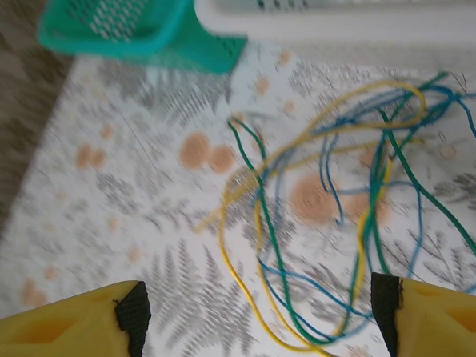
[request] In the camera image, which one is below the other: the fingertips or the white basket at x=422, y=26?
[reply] the fingertips
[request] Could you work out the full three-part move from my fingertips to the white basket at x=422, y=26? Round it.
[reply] 7 centimeters to the right, 7 centimeters up and 8 centimeters forward
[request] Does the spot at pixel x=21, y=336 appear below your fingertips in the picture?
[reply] yes
